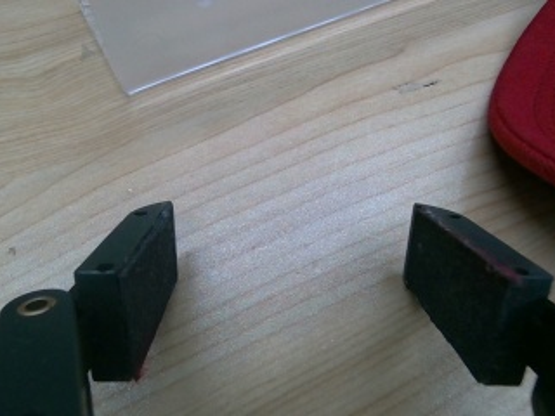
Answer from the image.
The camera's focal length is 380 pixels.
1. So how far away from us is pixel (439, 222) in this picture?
0.104 m.
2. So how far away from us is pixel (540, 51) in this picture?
0.203 m.
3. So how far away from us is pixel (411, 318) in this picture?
0.150 m.
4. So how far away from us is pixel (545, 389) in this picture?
0.076 m.
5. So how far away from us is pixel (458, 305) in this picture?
0.093 m.
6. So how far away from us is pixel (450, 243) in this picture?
0.096 m.
